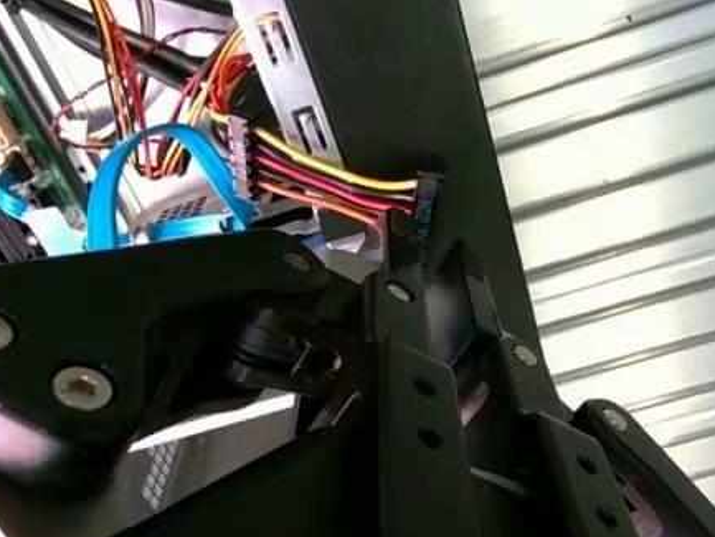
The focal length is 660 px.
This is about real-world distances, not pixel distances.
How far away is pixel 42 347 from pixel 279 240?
50mm

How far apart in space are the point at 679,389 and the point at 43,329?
426 millimetres

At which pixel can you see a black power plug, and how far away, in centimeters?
[420, 204], 15.9 centimeters

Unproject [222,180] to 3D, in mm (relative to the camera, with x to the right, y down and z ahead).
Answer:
(-46, -30, 227)

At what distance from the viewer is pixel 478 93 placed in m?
0.158

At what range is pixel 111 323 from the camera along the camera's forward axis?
8.1 cm

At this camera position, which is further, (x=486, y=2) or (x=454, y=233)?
(x=486, y=2)

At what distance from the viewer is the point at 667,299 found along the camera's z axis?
38.6 cm

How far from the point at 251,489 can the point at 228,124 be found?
0.110 m

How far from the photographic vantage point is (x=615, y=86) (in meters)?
0.329

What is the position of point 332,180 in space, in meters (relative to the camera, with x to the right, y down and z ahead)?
(-0.006, -0.021, 0.163)

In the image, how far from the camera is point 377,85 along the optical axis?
0.156 meters

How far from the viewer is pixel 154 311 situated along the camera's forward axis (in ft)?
0.282

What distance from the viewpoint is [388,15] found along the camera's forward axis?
149 millimetres

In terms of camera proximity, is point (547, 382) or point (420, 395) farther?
point (547, 382)

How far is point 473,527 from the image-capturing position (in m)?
0.071

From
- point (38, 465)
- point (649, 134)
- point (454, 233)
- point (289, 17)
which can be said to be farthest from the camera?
point (649, 134)
